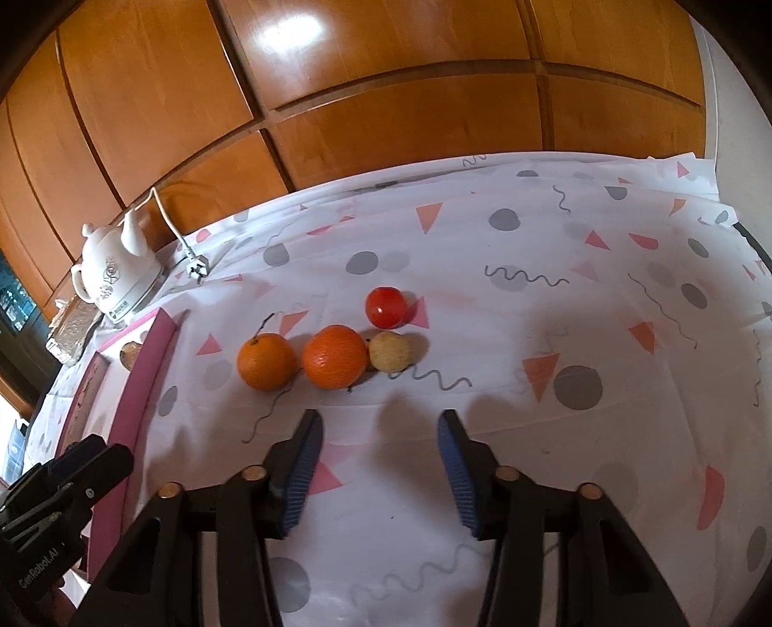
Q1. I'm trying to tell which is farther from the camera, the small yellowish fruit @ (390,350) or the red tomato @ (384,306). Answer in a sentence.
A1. Of the small yellowish fruit @ (390,350) and the red tomato @ (384,306), the one sitting further away is the red tomato.

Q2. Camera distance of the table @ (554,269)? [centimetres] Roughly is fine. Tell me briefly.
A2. The table @ (554,269) appears at a camera distance of 20 centimetres.

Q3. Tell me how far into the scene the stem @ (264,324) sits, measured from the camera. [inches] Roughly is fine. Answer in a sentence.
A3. From where the picture was taken, the stem @ (264,324) is about 10 inches away.

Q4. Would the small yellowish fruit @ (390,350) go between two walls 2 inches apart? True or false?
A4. True.

